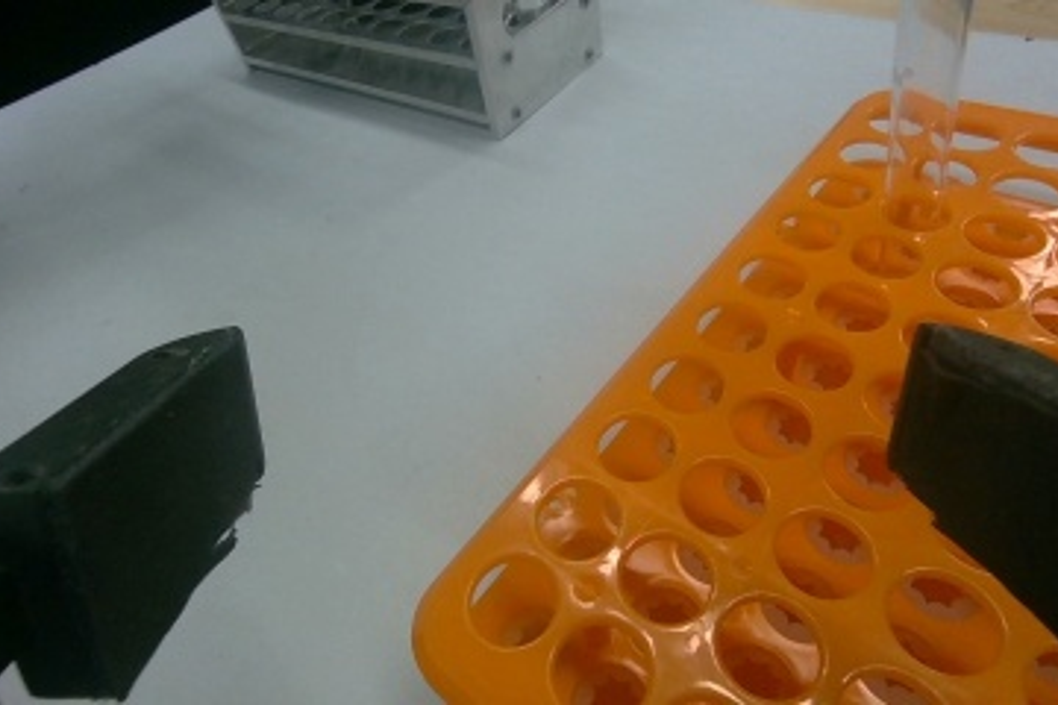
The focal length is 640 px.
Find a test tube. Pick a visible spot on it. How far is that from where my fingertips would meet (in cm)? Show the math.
Where the fingertips would meet: pixel (578, 389), depth ≈ 11.2 cm
Test tube: pixel (933, 45), depth ≈ 14.7 cm
Ahead = object depth − fingertip depth = 14.7 − 11.2 = 3.5 cm
Right of the fingertips ≈ 8.5 cm
Down from the fingertips ≈ -7.8 cm
Total distance = √(ahead² + right² + down²) = √(3.5² + 8.5² + (-7.8)²) = 12.1 cm
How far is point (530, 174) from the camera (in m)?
0.316
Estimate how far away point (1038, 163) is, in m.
0.204
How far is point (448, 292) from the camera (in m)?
0.269
